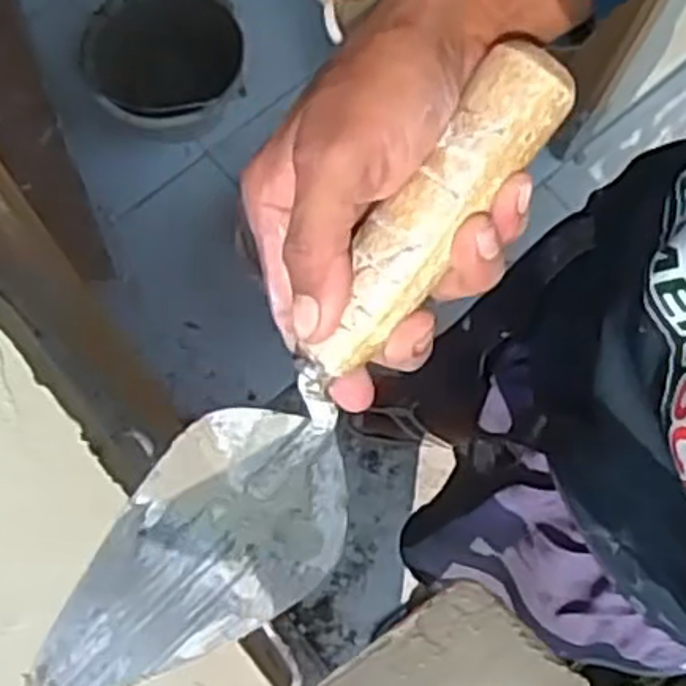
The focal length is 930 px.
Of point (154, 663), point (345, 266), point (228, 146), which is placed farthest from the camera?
point (228, 146)

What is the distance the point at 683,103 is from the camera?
163.1 cm

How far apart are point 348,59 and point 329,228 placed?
5.6 cm

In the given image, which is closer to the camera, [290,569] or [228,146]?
[290,569]

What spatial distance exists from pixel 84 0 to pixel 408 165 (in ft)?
4.952

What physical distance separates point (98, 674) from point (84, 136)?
4.252 feet

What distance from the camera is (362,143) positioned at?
0.305 m

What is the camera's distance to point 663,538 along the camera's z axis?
1.494ft

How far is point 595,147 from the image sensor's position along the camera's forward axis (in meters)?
1.613

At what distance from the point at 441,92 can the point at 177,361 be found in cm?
120.8

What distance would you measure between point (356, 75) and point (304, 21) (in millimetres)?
1589

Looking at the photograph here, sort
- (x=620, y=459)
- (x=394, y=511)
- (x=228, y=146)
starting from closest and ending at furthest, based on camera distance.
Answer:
(x=620, y=459), (x=394, y=511), (x=228, y=146)

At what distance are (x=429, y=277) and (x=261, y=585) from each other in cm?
14.0

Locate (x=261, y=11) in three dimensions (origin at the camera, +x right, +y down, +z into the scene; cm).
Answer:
(-15.5, -62.4, 178.4)

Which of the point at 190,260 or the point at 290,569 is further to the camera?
the point at 190,260

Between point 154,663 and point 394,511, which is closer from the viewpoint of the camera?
point 154,663

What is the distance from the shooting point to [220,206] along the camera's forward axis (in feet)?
5.200

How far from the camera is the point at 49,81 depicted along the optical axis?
160.4 centimetres

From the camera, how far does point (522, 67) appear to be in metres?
0.314

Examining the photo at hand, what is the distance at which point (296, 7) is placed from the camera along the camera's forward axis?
1.801 meters

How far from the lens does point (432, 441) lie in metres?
1.432

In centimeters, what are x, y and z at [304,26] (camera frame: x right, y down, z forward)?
(-7.5, -60.3, 180.3)

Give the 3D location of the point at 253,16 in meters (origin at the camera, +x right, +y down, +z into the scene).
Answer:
(-0.169, -0.614, 1.778)
